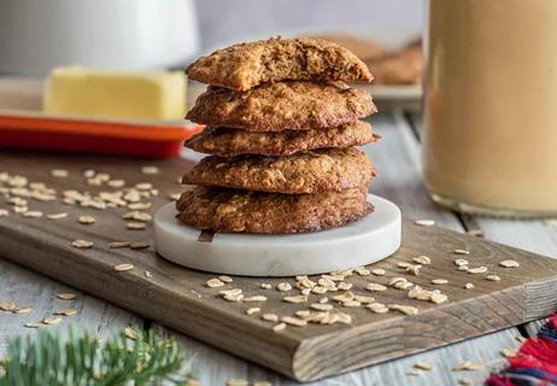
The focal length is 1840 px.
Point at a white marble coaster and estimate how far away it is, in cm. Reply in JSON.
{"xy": [282, 247], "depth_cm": 74.2}
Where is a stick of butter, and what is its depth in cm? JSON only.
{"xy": [116, 93], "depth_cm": 100.8}
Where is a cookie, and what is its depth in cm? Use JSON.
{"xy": [270, 211], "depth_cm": 75.3}
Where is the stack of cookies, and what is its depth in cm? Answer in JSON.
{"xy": [279, 139], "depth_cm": 74.9}
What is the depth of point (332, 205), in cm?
76.2
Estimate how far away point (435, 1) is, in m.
0.878
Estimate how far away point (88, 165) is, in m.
0.969
